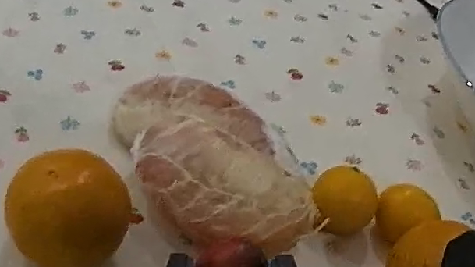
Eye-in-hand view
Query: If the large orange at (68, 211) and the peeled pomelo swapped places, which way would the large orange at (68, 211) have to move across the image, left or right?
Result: right
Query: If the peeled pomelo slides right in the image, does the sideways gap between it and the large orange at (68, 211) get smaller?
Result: no
